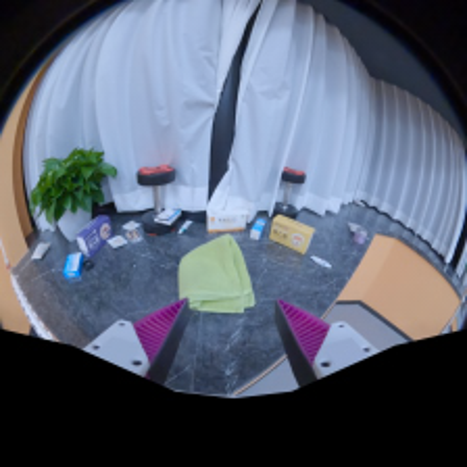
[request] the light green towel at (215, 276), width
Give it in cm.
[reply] 18.7 cm
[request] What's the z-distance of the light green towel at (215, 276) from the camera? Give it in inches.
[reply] 18.9 in
